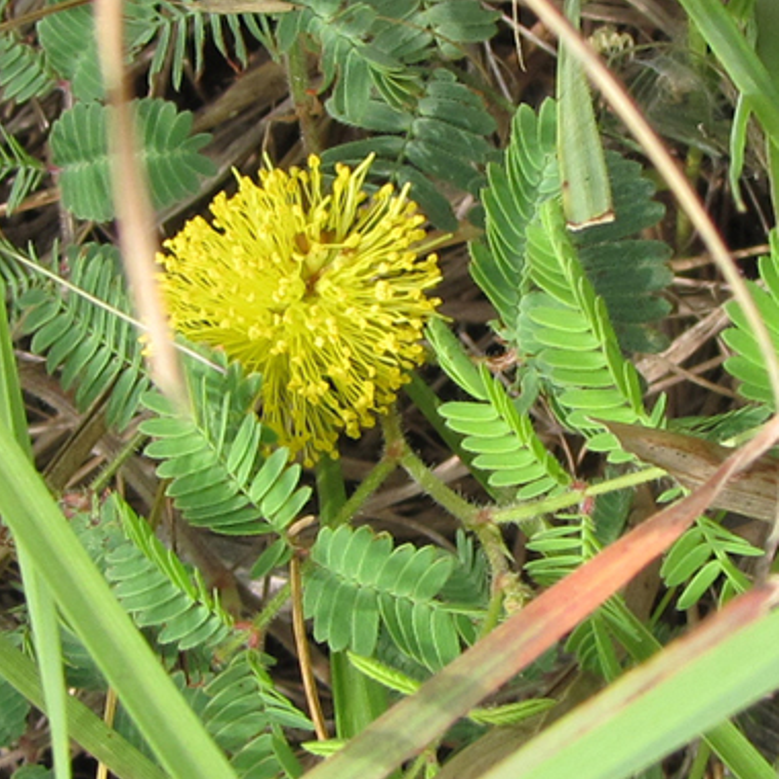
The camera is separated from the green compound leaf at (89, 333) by 6.6 in.
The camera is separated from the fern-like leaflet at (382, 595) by 5.9 in.
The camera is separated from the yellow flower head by 6.1 in.
